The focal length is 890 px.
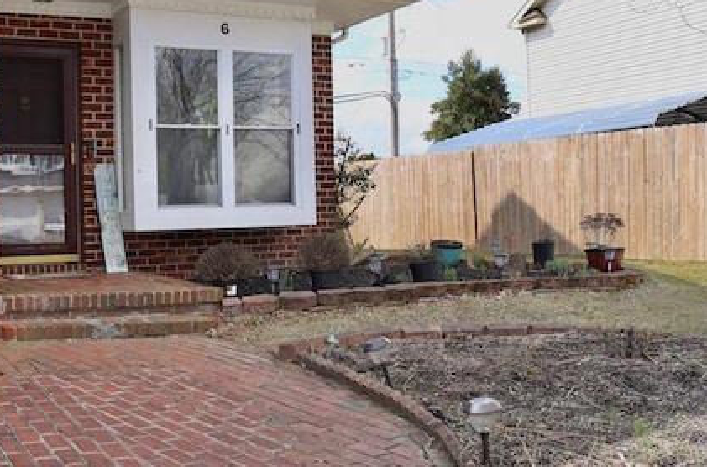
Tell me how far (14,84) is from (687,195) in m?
10.3

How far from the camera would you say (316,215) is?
998 centimetres

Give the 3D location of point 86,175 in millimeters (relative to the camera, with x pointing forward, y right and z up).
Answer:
(9128, -2759, 599)

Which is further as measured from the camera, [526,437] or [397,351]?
[397,351]

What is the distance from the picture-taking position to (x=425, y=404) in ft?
15.8

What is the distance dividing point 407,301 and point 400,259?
113 inches

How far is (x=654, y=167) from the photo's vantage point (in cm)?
1478

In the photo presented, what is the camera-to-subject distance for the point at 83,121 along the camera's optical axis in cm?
913

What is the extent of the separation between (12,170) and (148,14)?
207 cm

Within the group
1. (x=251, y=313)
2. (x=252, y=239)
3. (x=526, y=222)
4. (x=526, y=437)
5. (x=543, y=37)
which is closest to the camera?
(x=526, y=437)

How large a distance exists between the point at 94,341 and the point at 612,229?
855 centimetres

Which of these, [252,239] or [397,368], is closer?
[397,368]

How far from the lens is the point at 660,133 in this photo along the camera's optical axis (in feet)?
48.2

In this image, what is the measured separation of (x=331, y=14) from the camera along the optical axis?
1012 cm

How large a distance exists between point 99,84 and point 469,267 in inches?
189

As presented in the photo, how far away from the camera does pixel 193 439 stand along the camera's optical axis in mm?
4256

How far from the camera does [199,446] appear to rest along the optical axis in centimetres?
415

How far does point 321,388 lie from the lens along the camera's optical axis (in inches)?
211

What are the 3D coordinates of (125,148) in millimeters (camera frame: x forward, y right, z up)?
(9015, -2325, 863)

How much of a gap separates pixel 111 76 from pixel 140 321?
3402 mm

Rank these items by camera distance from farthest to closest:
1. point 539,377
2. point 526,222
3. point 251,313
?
point 526,222
point 251,313
point 539,377

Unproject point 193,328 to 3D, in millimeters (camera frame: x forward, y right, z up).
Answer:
(7094, -1280, -761)

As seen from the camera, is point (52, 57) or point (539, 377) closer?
point (539, 377)
